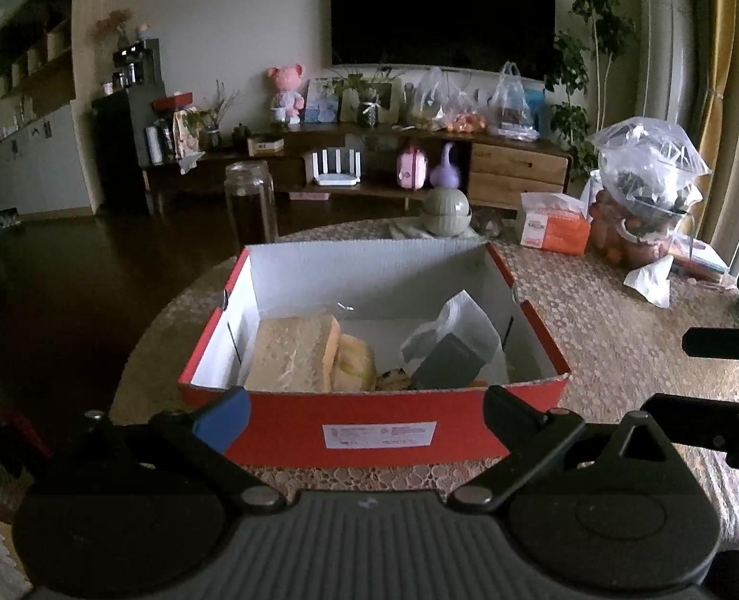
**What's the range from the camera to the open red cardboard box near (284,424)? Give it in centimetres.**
24.1 centimetres.

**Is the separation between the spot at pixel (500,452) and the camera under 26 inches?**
Yes.

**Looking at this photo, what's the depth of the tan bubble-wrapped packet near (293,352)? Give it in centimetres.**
31.7 centimetres.

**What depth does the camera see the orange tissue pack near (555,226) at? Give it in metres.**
0.585 metres.

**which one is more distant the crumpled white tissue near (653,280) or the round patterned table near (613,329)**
The crumpled white tissue.

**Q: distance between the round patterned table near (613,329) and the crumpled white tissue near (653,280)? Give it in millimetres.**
187 millimetres.

